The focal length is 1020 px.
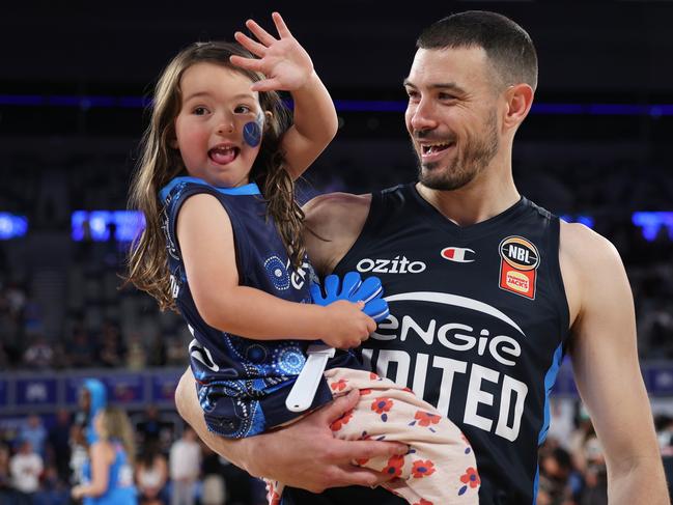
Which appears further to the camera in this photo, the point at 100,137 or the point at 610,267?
the point at 100,137

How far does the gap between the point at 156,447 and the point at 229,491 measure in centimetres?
86

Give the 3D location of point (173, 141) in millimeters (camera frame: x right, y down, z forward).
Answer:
(-339, -231, 2125)

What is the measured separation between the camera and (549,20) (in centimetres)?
1634

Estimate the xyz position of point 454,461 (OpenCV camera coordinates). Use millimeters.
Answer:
(222, 393, 1915)

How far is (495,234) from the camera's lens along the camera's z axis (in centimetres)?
232

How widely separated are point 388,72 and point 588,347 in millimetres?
14937

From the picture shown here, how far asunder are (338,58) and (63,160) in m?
5.31

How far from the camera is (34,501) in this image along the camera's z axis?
31.2ft

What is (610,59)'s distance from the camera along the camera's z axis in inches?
669

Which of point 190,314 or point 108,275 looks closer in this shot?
point 190,314

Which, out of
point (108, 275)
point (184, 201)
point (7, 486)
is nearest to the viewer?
point (184, 201)

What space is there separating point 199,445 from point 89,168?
871 centimetres

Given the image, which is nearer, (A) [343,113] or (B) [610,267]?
(B) [610,267]

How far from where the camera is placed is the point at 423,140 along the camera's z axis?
2242 millimetres

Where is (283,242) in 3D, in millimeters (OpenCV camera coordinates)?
(-107, -21, 2072)

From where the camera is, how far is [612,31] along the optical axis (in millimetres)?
16656

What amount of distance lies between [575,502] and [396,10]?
32.3 ft

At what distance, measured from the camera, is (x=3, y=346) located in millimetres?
13695

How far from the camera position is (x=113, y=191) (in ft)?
57.2

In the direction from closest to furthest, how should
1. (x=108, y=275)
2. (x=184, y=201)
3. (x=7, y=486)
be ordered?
(x=184, y=201)
(x=7, y=486)
(x=108, y=275)

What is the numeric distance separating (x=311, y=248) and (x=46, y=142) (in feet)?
55.2

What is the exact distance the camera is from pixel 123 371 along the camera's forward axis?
1182cm
